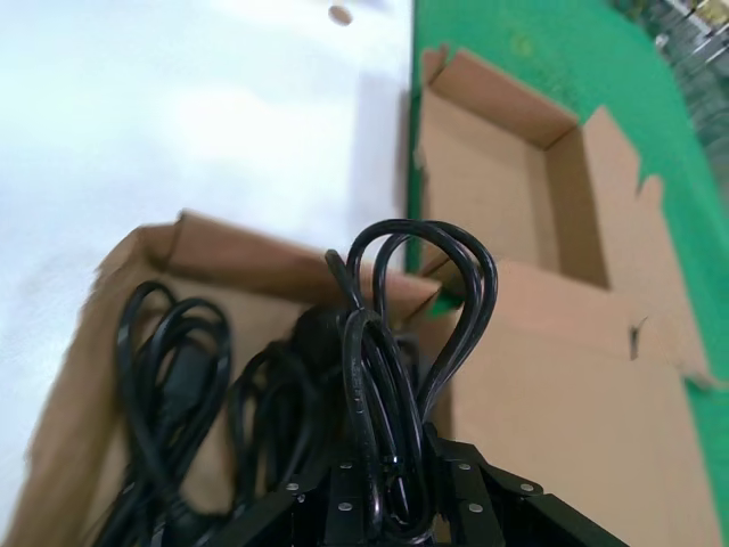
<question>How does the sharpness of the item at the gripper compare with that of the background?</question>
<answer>The item at the gripper is fairly sharp, whereas the background is blurred.</answer>
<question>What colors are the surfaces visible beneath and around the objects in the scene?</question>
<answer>The surfaces are white on the left and green on the right.</answer>
<question>What's the camera's distance to the box seen at 218,245? Answer in cm. Return JSON.</question>
<answer>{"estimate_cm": 26.5}</answer>
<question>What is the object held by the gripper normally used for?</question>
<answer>Connecting electrical devices</answer>
<question>Tell me the distance from the viewpoint to the point at 141,116. Answer in cm. Return JSON.</question>
<answer>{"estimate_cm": 32.9}</answer>
<question>Give me the range from the camera to the point at 395,303. Answer in cm. Return JSON.</question>
<answer>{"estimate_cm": 32.2}</answer>
